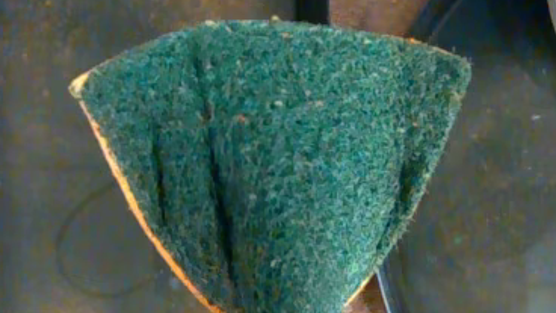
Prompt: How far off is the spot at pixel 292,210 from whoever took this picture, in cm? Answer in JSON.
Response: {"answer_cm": 7}

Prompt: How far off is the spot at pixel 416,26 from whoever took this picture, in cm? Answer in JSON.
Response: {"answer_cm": 27}

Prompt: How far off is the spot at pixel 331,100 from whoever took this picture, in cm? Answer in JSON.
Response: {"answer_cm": 7}

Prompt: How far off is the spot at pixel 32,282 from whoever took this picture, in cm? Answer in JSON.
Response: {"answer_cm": 25}

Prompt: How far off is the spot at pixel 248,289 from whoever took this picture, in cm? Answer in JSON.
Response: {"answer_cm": 7}

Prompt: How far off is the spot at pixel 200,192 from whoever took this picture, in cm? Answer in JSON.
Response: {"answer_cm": 7}

